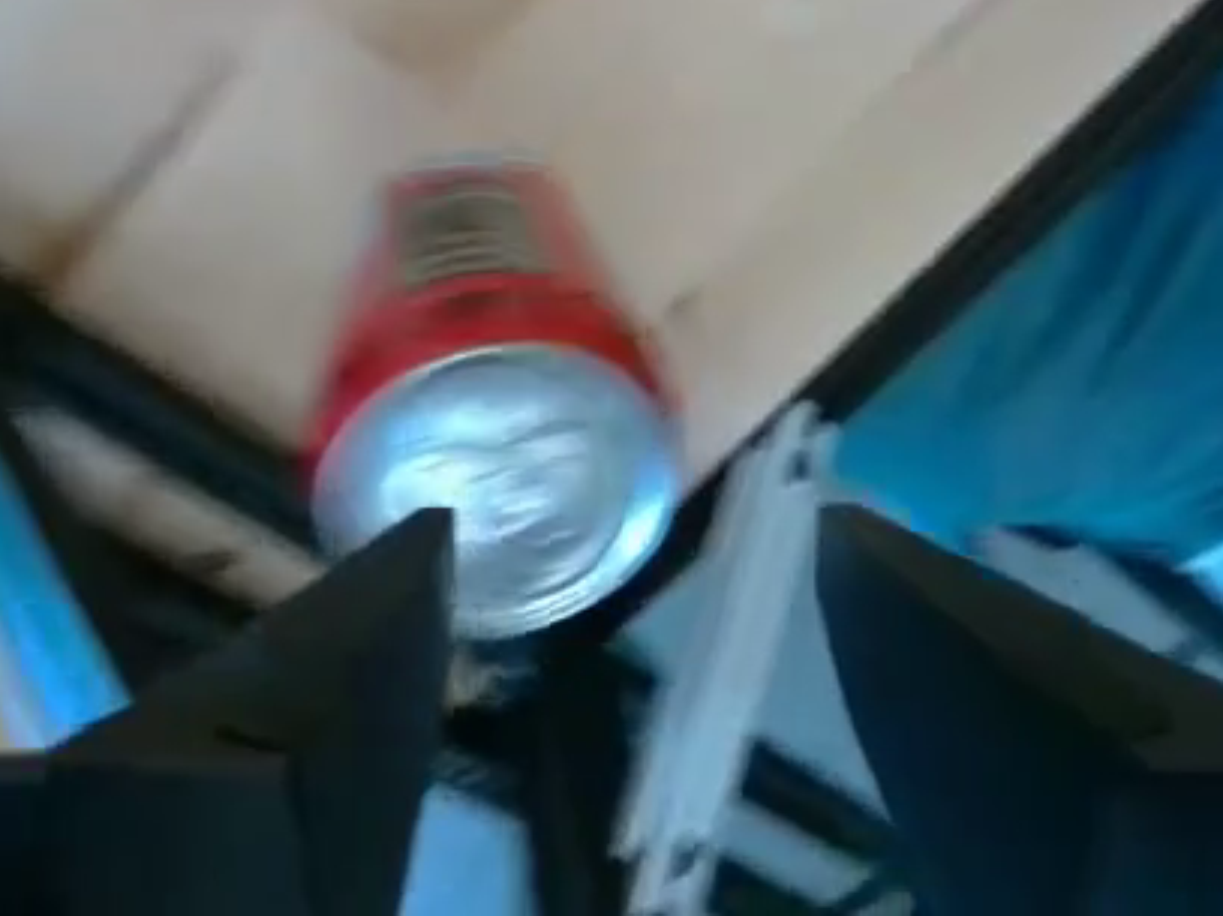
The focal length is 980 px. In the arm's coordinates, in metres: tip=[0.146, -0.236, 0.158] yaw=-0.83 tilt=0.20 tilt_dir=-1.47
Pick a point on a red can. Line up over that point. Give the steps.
Red can: pixel (485, 391)
Spot straight below the gripper: (576, 378)
Error right in the image ≈ -0.014 m
Error up in the image ≈ -0.002 m
Image right, in the arm's axes = (cos(yaw), sin(yaw)) = (cos(-0.83), sin(-0.83)) = (0.675, -0.738)
Image up, in the arm's axes = (-sin(yaw), cos(yaw)) = (0.738, 0.675)
Move = error right × image right + error up × image up = -0.014 × (0.675, -0.738) + (-0.002) × (0.738, 0.675) = (-0.011, 0.009) m
Goal = tip + move = (0.146, -0.236) + (-0.011, 0.009) = (0.135, -0.227) m
Distance to move = √((-0.011)² + 0.009²) = 0.014 m
Lined up already (within 0.02 m)? 0.014 < 0.02, so yes
